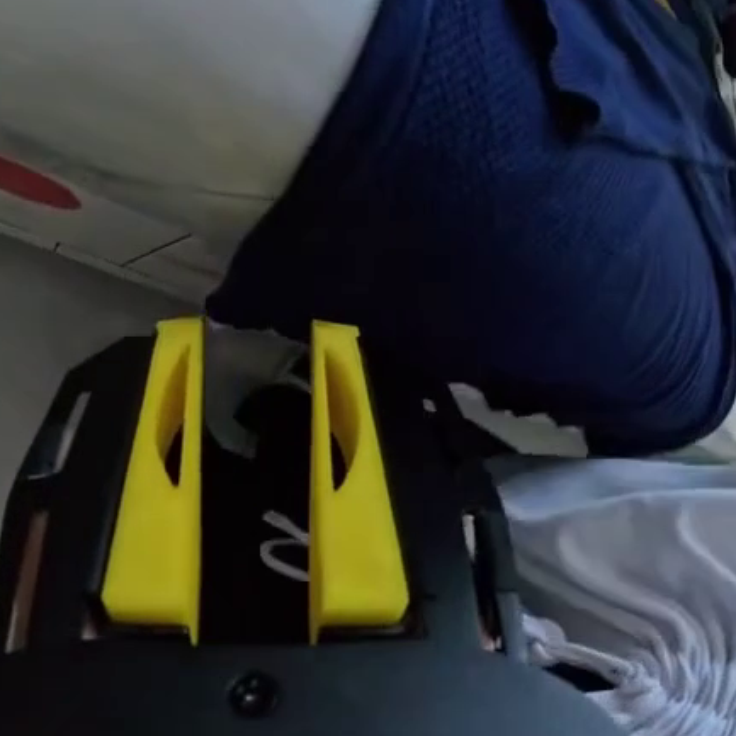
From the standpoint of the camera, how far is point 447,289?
20.1 cm

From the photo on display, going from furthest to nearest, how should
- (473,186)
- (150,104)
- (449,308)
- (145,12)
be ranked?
(449,308), (473,186), (150,104), (145,12)

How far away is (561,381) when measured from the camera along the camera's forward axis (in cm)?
28.6

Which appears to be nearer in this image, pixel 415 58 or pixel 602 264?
pixel 415 58

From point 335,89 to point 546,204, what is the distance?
3.96 inches

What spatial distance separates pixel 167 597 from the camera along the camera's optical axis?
6.0 cm

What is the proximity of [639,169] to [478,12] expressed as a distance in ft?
0.44

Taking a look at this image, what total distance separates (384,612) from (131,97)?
136mm

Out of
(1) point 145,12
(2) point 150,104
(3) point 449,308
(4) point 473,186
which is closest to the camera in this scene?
(1) point 145,12

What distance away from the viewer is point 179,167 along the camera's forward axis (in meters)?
0.14

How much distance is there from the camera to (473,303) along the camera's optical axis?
20.9 cm

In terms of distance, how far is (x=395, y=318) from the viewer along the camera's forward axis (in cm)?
21.6

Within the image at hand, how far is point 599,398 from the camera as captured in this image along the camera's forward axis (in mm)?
313

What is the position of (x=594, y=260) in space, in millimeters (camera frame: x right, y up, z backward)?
(109, 48, -213)

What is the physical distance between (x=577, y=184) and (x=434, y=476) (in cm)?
15.8

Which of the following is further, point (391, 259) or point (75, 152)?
point (391, 259)

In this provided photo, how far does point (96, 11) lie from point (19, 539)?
0.393 ft

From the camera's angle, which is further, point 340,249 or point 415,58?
point 340,249

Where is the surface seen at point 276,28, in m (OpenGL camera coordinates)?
(-0.021, 0.089, -0.104)

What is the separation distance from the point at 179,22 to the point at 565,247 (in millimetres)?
172

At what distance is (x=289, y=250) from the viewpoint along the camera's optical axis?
0.18 m

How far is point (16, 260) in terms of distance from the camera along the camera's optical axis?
64.3 cm

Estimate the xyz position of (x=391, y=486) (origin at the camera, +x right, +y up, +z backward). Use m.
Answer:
(0.005, -0.021, -0.083)
